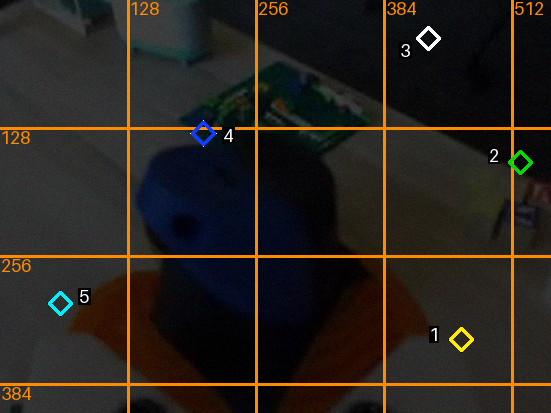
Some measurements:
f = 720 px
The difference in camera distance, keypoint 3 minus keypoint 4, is 1834 mm.
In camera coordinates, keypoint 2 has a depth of 2191 mm.
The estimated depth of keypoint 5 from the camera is 675 mm.
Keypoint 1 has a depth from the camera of 630 mm.
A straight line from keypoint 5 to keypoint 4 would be 267 mm long.
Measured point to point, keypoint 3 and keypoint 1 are 2199 mm apart.
